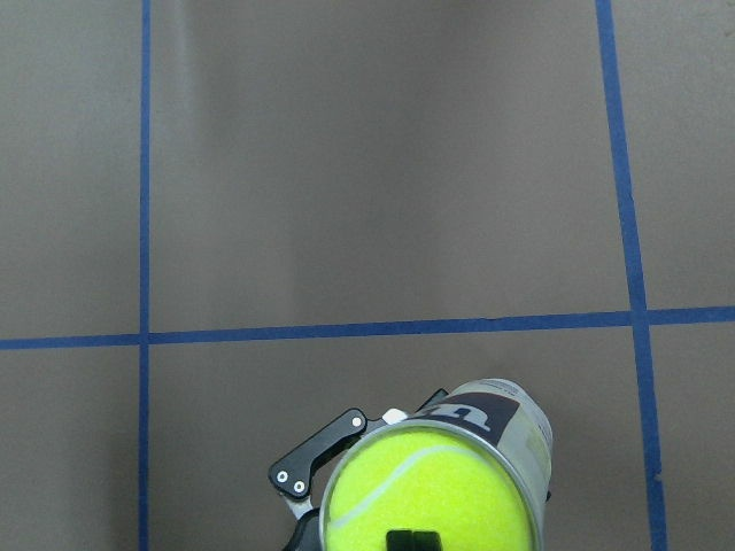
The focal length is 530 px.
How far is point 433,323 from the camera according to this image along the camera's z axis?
15.61 inches

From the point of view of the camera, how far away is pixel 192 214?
1.543 feet

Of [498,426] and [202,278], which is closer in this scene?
[498,426]

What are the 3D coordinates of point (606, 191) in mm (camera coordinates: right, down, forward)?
(166, -57, 367)

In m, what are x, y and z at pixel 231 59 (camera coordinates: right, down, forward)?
(-0.121, -0.191, 0.471)

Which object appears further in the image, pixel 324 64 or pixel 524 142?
pixel 324 64

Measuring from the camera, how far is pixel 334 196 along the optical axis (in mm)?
430

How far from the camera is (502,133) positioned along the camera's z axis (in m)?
0.393

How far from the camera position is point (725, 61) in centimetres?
35.1

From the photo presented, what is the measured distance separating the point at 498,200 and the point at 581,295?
0.293ft

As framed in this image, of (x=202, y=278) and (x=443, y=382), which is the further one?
(x=202, y=278)

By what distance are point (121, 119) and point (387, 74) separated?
0.263 metres

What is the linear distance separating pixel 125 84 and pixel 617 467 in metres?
0.527

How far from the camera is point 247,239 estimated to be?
1.480 ft

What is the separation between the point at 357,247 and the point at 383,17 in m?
0.188

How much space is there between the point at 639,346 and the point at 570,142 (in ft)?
0.486

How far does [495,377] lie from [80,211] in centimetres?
41.2

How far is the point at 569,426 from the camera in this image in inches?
14.22

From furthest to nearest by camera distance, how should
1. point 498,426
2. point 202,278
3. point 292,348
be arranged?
point 202,278
point 292,348
point 498,426

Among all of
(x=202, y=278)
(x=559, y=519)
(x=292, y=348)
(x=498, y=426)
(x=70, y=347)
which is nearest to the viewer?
(x=498, y=426)

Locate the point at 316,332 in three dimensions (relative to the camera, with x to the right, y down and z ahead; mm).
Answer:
(-41, 47, 425)

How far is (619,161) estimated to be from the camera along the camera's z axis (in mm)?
366

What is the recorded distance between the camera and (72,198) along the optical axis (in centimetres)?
51.4
